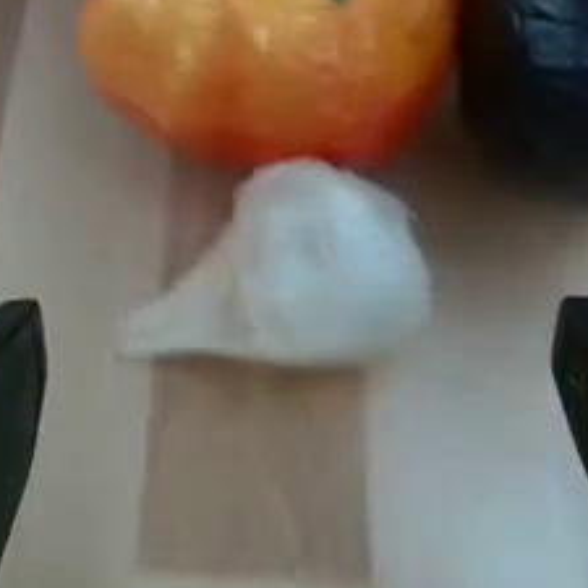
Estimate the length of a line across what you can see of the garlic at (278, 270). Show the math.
Actual size ≈ 3.8 cm
Endpoints: (274, 363), (284, 164)
Size in pixels = √((284 − 274)² + (363 − 164)²) = 199 px
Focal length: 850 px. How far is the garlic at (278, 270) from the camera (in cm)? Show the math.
Depth = focal length × actual size ÷ size in pixels = 850 × 3.8 ÷ 199 = 16.2 cm
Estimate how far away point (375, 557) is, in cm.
16.6
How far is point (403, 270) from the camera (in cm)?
15.6
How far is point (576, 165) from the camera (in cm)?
16.3
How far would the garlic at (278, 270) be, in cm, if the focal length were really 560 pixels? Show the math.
Depth = focal length × actual size ÷ size in pixels = 560 × 3.8 ÷ 199 = 10.7 cm
